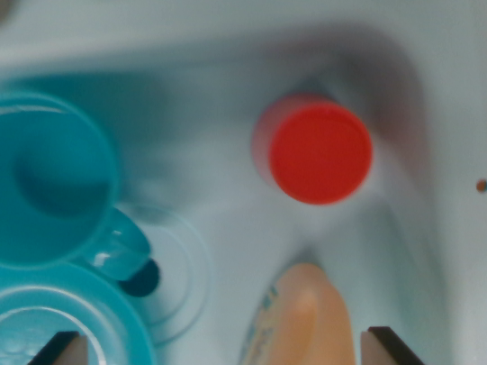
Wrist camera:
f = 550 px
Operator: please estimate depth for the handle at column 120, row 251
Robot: About 0.186 m
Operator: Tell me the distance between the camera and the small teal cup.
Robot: About 0.215 m
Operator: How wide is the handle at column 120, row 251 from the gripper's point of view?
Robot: About 0.019 m
